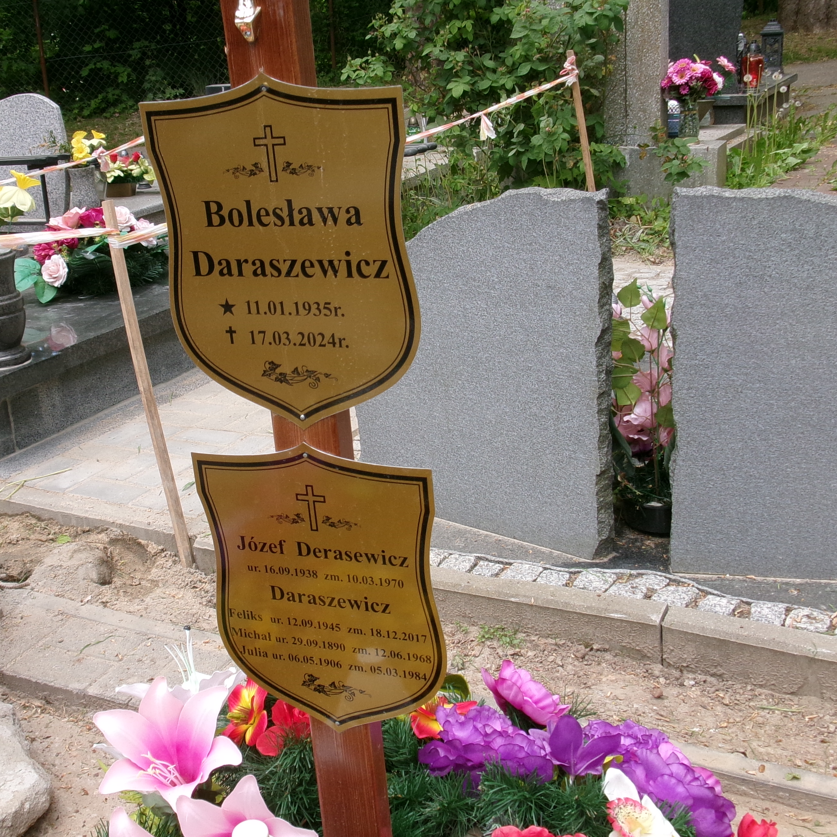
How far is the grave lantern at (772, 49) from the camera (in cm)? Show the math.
Endpoints: (774, 19), (772, 72)
Physical size ≈ 34.4 cm
Size in pixels = √((774 − 772)² + (72 − 19)²) = 53 px
Focal length ≈ 1190 px
Depth = focal length × physical size / size in pixels = 1190 × 34.4 / 53 = 772.4 cm
